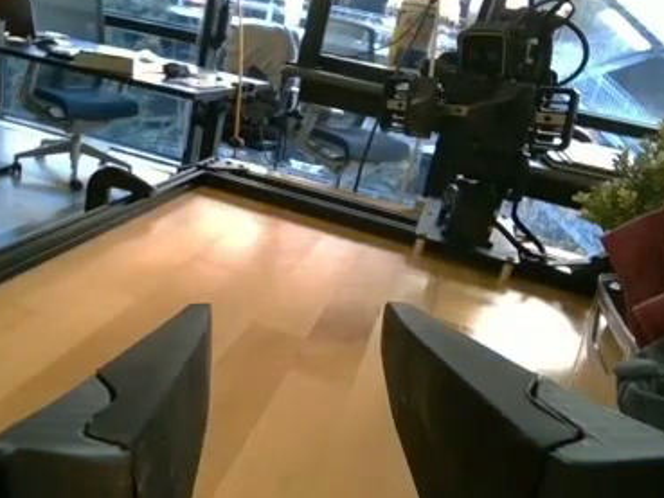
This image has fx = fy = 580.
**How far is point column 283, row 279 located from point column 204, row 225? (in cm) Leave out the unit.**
14.4

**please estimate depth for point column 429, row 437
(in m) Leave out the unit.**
0.089

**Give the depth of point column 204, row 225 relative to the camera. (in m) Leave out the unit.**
0.664

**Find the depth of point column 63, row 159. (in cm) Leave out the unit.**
351.4

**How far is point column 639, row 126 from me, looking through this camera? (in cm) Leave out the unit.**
319.0

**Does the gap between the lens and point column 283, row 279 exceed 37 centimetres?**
Yes.

